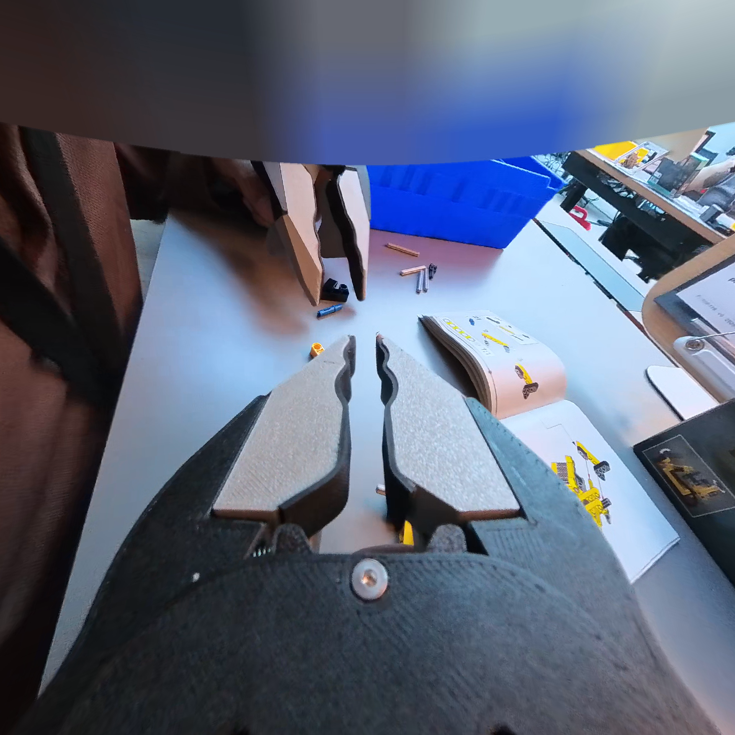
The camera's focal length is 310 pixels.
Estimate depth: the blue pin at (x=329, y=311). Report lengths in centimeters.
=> 25.2 cm.
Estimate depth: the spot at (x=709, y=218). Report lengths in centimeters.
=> 133.3 cm.
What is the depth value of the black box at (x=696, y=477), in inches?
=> 9.1 in.
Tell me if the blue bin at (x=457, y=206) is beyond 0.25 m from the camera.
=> Yes.
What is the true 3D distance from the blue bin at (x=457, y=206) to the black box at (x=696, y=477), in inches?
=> 13.4 in.
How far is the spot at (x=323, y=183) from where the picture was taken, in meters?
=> 0.256 m.
